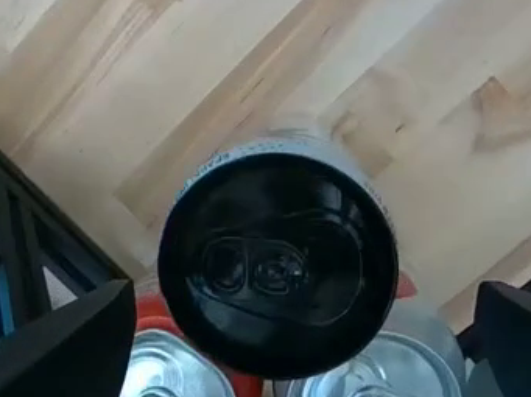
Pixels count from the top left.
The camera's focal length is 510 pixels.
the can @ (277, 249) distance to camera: 11.4 cm
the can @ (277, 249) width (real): 5.4 cm
